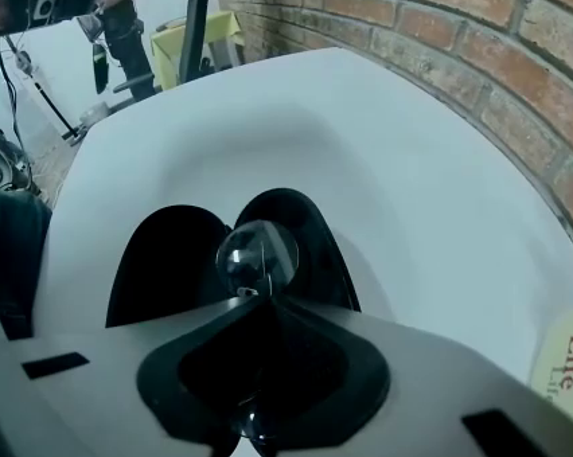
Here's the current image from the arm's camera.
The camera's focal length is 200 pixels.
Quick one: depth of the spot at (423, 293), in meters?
0.138 meters
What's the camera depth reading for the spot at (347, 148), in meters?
0.205 meters
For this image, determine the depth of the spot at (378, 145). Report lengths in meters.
0.204 meters
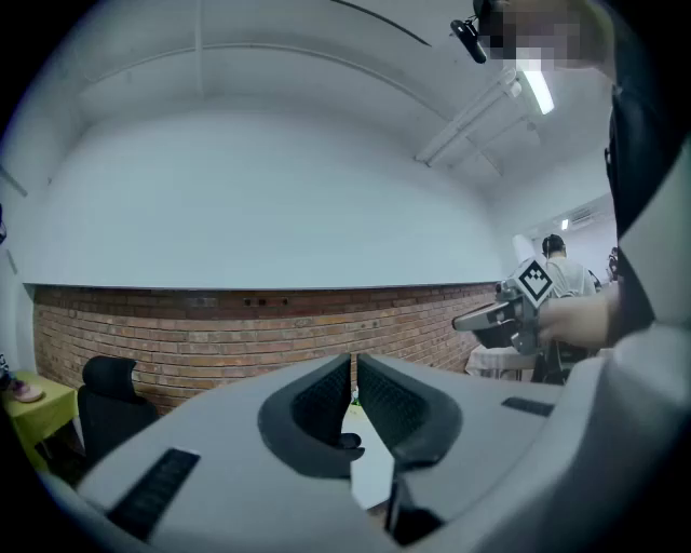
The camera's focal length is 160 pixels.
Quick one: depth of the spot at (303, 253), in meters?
0.791 meters
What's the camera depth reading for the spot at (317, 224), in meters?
0.856 meters
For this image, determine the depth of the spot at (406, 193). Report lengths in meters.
1.251 meters
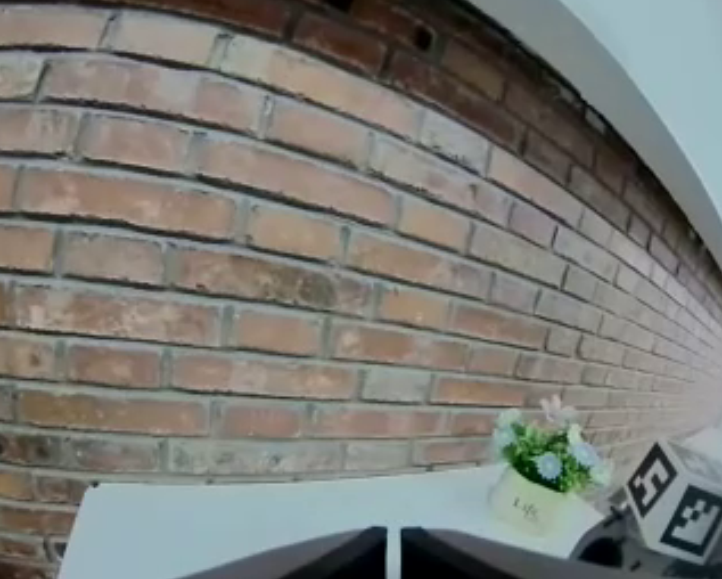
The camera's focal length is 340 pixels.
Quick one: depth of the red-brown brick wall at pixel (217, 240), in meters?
0.371 meters
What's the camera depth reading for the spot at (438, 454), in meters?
0.544 meters
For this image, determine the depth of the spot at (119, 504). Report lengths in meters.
0.309 meters
